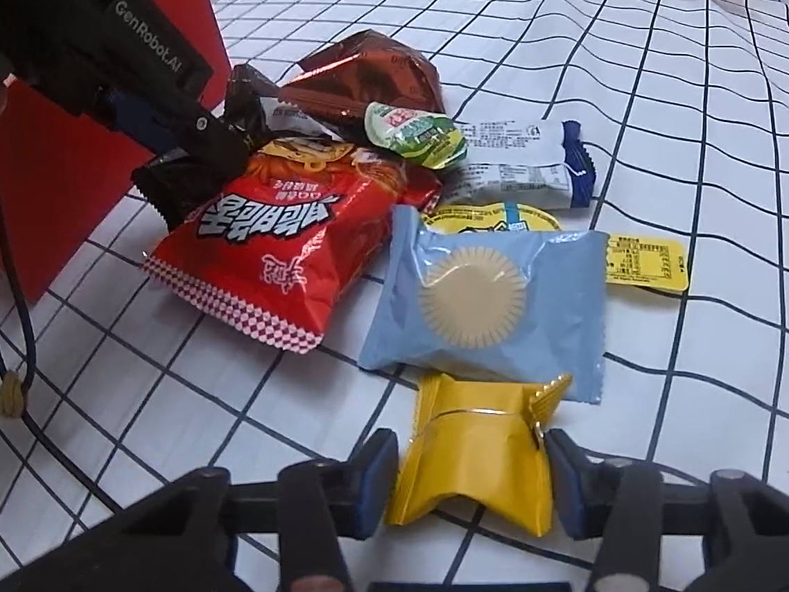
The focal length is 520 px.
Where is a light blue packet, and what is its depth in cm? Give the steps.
Location: (483, 299)
Opposite edges: (384, 285), (604, 318)
Size in the image = √((604 - 384)² + (318 - 285)²) = 222 px
Actual size ≈ 7.9 cm
Distance from the camera = focal length × actual size / size in the image = 520 × 7.9 / 222 = 18.5 cm
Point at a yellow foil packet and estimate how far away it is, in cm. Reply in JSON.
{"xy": [476, 459], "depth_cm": 12.8}
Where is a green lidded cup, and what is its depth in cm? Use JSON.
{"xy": [414, 133], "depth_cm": 20.5}
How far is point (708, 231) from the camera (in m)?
0.221
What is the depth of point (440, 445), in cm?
13.4
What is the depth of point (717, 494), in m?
0.081
